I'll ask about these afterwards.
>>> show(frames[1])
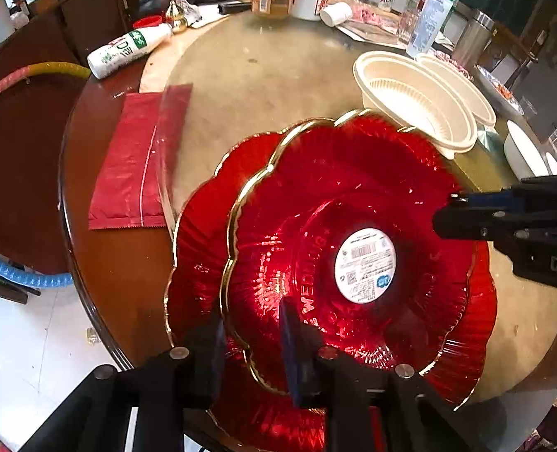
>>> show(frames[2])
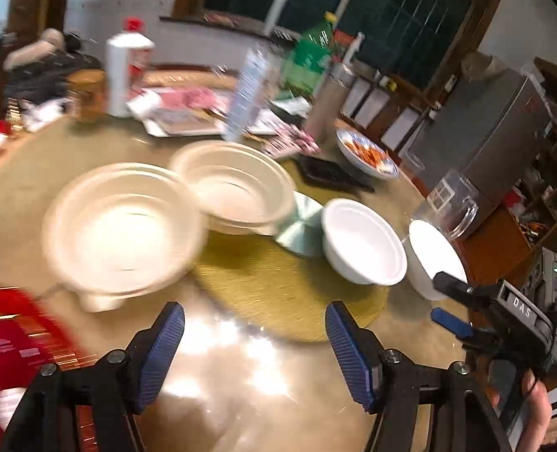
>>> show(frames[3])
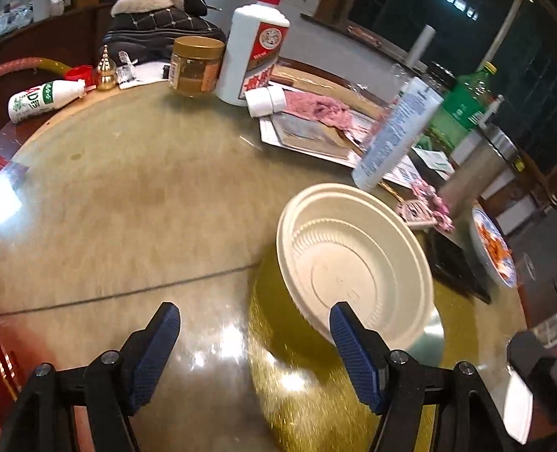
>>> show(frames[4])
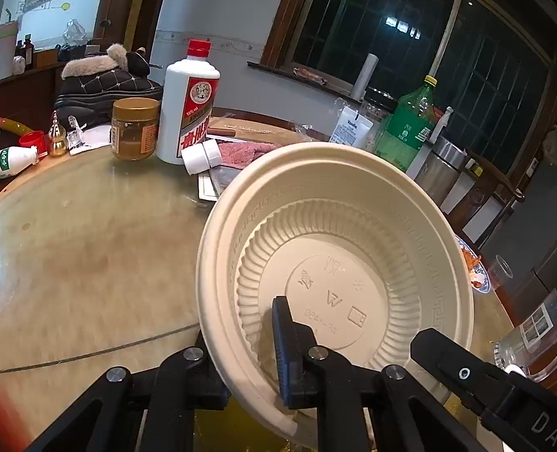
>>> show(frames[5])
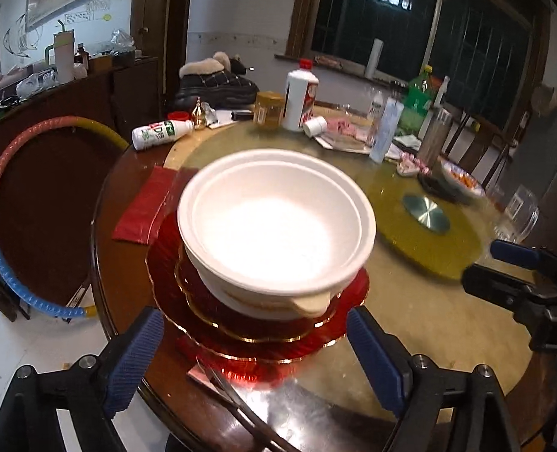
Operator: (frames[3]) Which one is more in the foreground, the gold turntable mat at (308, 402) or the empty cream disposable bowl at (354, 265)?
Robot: The gold turntable mat.
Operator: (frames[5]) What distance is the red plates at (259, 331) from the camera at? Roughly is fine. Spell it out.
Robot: Seven inches.
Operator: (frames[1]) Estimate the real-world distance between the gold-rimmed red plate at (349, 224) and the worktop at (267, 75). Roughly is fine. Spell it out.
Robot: Ten inches.
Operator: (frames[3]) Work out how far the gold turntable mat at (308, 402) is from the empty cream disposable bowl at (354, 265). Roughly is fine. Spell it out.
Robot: Five inches.
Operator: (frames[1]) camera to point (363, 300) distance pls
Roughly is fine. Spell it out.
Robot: Six inches.
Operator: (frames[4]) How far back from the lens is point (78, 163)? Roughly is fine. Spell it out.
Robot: Twelve inches.
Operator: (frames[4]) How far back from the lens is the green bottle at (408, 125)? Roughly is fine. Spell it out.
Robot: Twenty inches.
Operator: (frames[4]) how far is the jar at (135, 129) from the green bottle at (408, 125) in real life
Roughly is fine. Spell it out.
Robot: Twenty-two inches.
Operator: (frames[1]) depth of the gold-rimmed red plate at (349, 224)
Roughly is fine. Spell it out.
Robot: Six inches.
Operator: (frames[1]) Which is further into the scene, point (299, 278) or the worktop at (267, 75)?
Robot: The worktop at (267, 75).
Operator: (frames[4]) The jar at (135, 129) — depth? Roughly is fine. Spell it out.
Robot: Twelve inches.
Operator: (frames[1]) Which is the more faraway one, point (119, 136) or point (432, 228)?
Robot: Point (119, 136).
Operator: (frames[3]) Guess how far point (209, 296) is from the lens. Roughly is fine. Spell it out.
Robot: Eight inches.
